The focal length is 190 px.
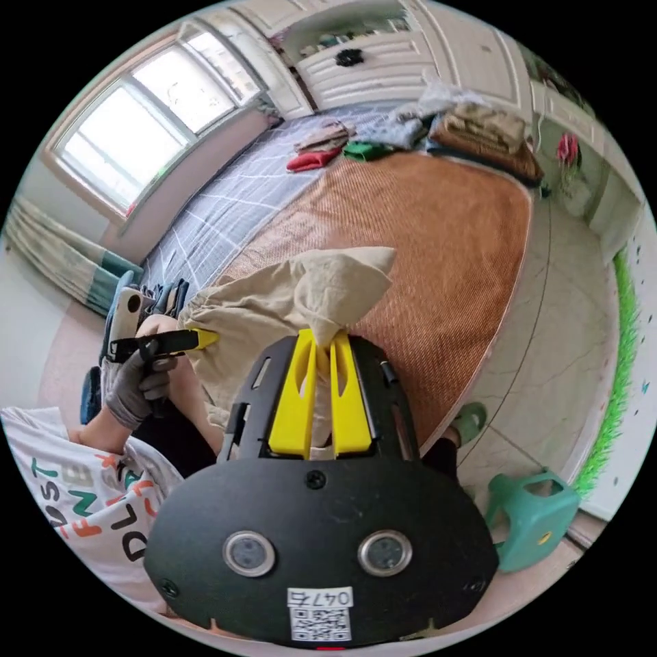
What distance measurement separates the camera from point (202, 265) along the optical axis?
2.065 ft

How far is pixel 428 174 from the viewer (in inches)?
15.06

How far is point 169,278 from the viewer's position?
0.767 metres

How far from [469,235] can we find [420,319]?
220 millimetres

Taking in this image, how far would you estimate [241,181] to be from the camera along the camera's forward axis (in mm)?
876

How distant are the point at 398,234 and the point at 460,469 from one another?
2.804 feet

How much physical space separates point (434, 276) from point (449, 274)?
30mm

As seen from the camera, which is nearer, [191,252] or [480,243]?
[480,243]

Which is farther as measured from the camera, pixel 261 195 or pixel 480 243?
pixel 261 195

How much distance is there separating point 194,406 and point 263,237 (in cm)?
48.7

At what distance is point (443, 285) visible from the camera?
285 millimetres

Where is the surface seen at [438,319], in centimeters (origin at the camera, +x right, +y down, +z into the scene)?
(17.4, -2.1, 27.4)

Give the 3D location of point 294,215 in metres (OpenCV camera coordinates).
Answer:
(-0.101, -0.350, 0.510)

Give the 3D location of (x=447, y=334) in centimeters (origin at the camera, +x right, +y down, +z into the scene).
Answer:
(18.2, 0.2, 25.9)

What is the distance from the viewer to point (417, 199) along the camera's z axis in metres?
0.369

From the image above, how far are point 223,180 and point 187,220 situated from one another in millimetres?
417

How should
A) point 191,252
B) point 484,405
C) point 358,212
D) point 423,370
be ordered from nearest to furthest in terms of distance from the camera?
point 423,370, point 358,212, point 484,405, point 191,252

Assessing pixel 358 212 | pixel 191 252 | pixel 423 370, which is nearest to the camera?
pixel 423 370

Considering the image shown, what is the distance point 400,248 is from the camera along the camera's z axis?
0.340m

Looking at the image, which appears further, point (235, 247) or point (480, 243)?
point (235, 247)

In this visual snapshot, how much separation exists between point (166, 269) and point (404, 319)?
4.103 feet

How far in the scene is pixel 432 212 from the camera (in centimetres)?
34.1

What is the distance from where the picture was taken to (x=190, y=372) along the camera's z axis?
322mm
